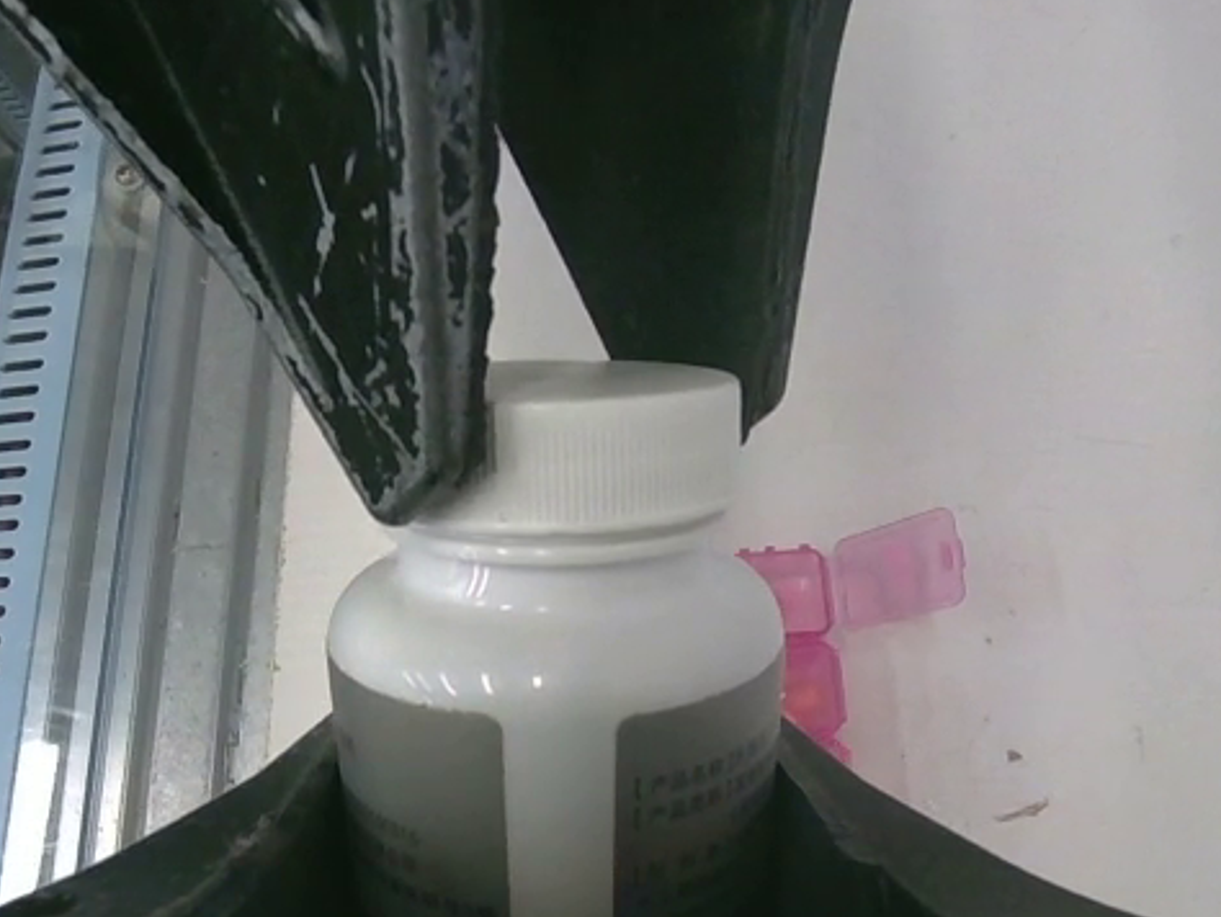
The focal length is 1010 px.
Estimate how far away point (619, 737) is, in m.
0.092
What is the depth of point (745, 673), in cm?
9.9
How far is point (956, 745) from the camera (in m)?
0.297
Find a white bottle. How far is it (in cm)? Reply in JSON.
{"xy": [555, 673], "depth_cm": 9.1}
